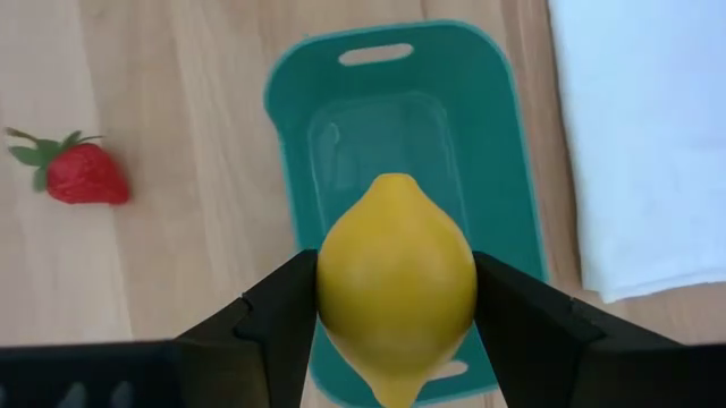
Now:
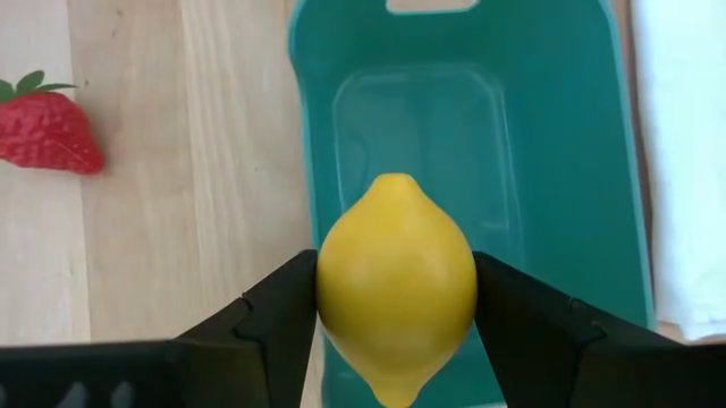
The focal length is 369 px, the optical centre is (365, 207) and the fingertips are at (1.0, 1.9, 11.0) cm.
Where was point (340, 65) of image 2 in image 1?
[311, 104]
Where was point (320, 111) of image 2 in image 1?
[296, 142]
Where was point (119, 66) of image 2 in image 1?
[135, 116]
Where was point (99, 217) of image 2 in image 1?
[128, 235]
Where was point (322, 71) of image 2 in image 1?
[296, 111]
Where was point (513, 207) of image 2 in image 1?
[460, 208]
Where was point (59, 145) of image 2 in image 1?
[96, 185]
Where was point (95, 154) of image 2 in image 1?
[122, 188]
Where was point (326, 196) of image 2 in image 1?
[306, 208]
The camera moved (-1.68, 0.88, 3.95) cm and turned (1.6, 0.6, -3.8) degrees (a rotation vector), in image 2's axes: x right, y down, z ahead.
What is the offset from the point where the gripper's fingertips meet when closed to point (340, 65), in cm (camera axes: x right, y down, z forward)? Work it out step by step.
Match in image 1: (311, 104)
Lens distortion: small
Without the rotation = (311, 104) rotated by (-1.6, -0.6, 3.8) degrees = (314, 111)
Disparity in y = 111 - 65 = 46 px
Pixels from centre = 111 - 207 = -96 px
Depth = (focal length · move down - pixels from centre · move ahead) / disparity = (369 · 0.88 - (-96) · 3.95) / 46 = (324.72 - (-379.2)) / 46 = 703.92 / 46 = 15.3 cm
Right of the camera = (x - centre x) · depth / focal length = (340 - 365) · 15.3 / 369 = -1.0 cm
Down from the camera = (y - centre y) · depth / focal length = (65 - 207) · 15.3 / 369 = -5.9 cm
Offset = (right, down, depth) - fingertips = (-1.0, -5.9, 15.3) - (1.0, 1.9, 11.0) = (-2.0, -7.8, 4.3) cm
Between the fingers? no
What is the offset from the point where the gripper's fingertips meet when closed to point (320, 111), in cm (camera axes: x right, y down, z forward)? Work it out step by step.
Match in image 1: (296, 142)
Lens distortion: small
Without the rotation = (296, 142) rotated by (-1.6, -0.6, 3.8) degrees = (296, 148)
Disparity in y = 148 - 111 = 37 px
Pixels from centre = 148 - 207 = -59 px
Depth = (focal length · move down - pixels from centre · move ahead) / disparity = (369 · 0.88 - (-59) · 3.95) / 37 = (324.72 - (-233.05)) / 37 = 557.77 / 37 = 15.1 cm
Right of the camera = (x - centre x) · depth / focal length = (320 - 365) · 15.1 / 369 = -1.8 cm
Down from the camera = (y - centre y) · depth / focal length = (111 - 207) · 15.1 / 369 = -3.9 cm
Offset = (right, down, depth) - fingertips = (-1.8, -3.9, 15.1) - (1.0, 1.9, 11.0) = (-2.8, -5.8, 4.1) cm
Between the fingers? no
